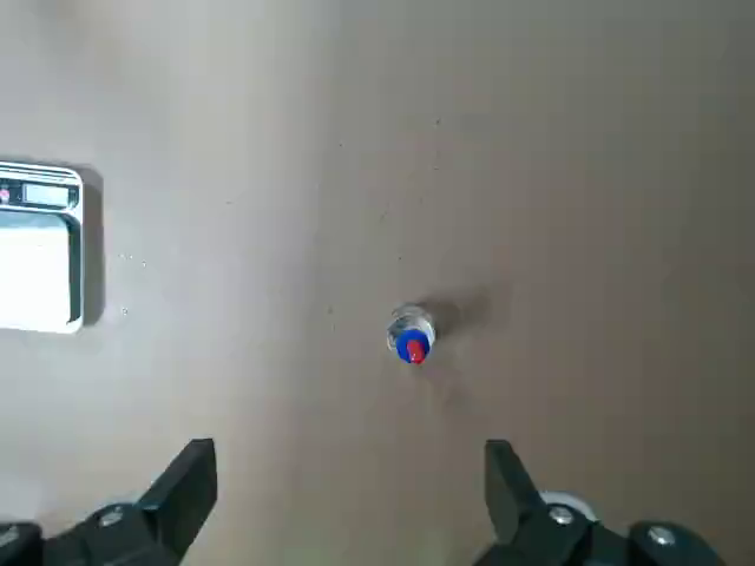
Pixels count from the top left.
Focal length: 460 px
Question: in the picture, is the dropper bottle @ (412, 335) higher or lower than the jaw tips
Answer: higher

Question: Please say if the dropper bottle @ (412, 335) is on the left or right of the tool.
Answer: right

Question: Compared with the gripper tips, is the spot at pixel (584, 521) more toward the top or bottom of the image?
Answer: bottom

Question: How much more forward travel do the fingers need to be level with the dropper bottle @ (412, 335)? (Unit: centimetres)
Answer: around 32.5 cm

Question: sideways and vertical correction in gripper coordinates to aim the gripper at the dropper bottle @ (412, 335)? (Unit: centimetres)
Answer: right: 4.2 cm, down: 3.6 cm

